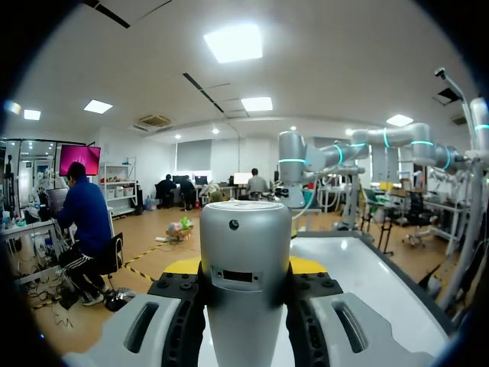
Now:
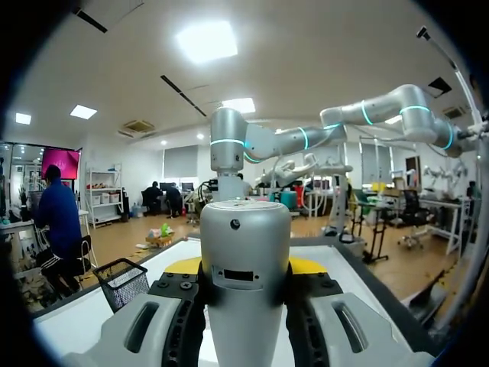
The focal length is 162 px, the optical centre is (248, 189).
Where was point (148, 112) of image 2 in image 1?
[166, 108]
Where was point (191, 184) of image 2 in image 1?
[205, 177]
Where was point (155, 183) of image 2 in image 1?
[168, 176]
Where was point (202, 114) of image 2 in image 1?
[220, 110]
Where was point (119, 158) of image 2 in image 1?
[133, 152]
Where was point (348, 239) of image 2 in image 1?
[358, 235]
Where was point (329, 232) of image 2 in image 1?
[341, 227]
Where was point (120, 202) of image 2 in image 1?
[134, 196]
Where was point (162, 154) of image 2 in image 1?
[175, 147]
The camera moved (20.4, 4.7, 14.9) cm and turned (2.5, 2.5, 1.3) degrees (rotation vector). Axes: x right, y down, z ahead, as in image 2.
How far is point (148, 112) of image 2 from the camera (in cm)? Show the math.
Match in image 1: (166, 108)
Lens distortion: too large to triangulate
Estimated depth ≈ 274.0 cm
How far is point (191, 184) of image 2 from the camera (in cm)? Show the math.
Match in image 1: (205, 177)
Lens distortion: small
With the camera's turn undone = (205, 177) rotated by (-2.5, -2.5, -1.3) degrees = (197, 185)
Shift in x = 197 − 191 = 6 px, too small to triangulate
Estimated depth ≈ 513.0 cm
